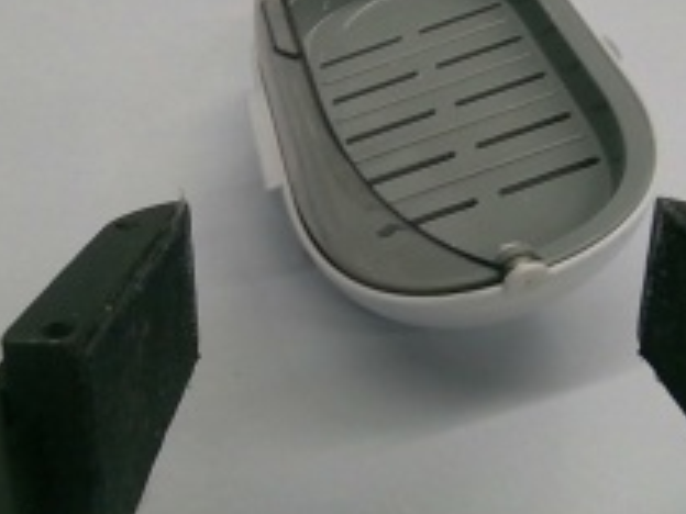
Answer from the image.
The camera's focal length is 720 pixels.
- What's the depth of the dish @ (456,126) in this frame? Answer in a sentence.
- That's 189 mm.
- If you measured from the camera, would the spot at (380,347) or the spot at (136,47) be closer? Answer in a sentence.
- The spot at (380,347) is closer.
